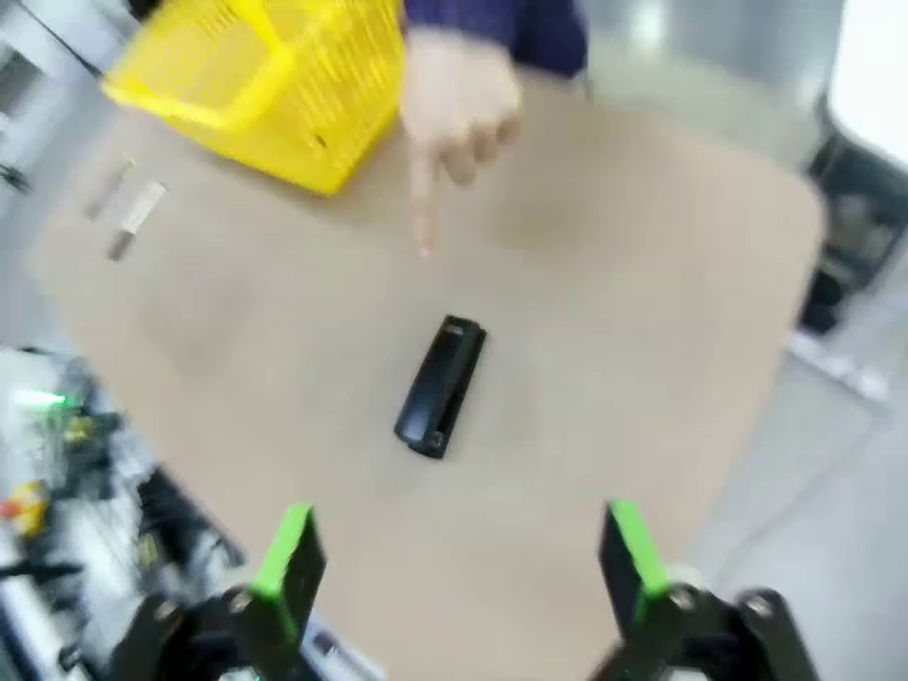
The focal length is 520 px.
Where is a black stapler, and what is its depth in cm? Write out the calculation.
Location: (433, 403)
Endpoints: (415, 450), (462, 318)
Apparent size = sqrt((462 - 415)**2 + (450 - 318)**2) = 140 px
True size ~ 11.3 cm
Distance from the camera = focal length * true size / apparent size = 520 * 11.3 / 140 = 42.0 cm
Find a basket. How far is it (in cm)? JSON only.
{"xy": [285, 85], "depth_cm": 37.7}
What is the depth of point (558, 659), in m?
0.357
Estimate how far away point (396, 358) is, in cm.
46.8
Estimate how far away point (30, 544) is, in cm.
69.6
